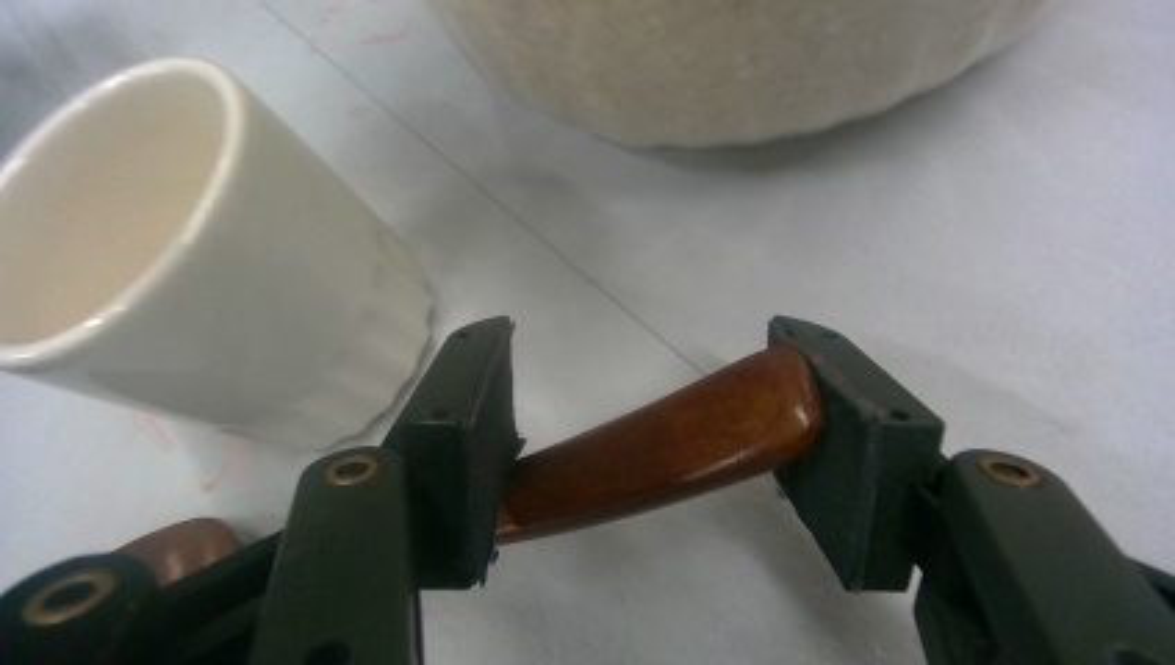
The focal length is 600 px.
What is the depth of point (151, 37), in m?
0.269
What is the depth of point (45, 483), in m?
0.176
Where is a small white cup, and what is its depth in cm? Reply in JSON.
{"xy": [214, 289], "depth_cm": 9.6}
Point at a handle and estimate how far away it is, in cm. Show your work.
Position in the image: (735, 422)
Edge pixels: (634, 414), (672, 500)
Span in pixels = √((672 - 634)² + (500 - 414)²) = 94 px
Actual span ≈ 1.3 cm
Distance = focal length × actual span / span in pixels = 600 × 1.3 / 94 = 8.3 cm
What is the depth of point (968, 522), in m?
0.062
